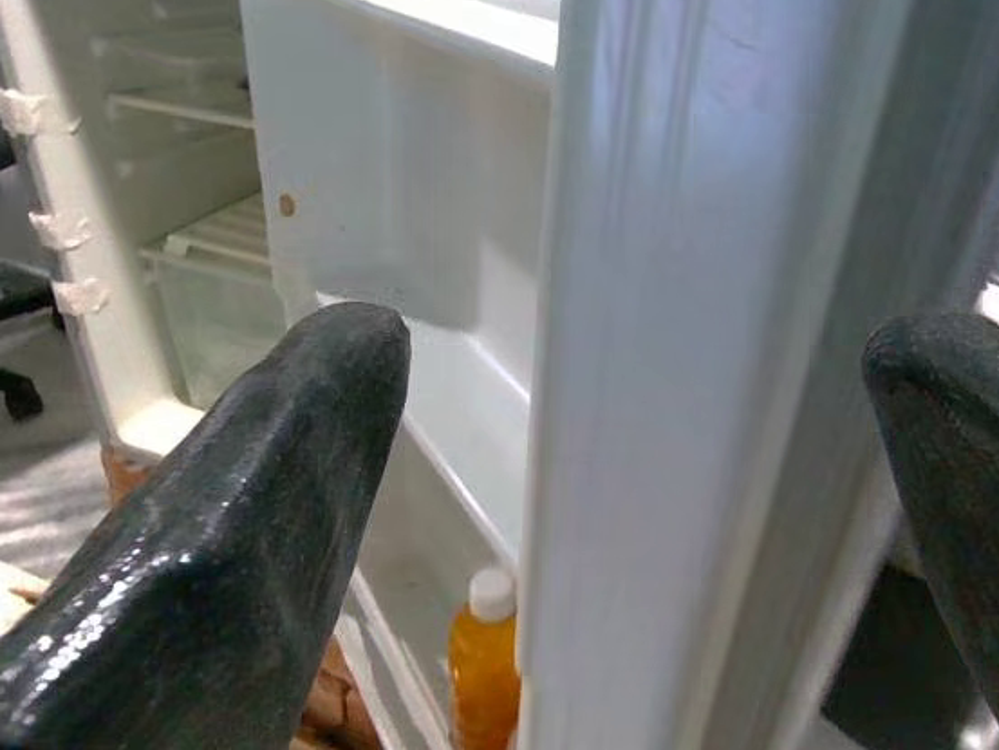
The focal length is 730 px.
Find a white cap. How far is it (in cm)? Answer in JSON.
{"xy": [492, 586], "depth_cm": 45.6}
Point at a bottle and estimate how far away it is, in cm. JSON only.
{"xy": [483, 673], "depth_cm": 47.1}
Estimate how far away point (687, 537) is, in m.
0.257
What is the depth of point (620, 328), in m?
0.206
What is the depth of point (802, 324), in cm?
21.9
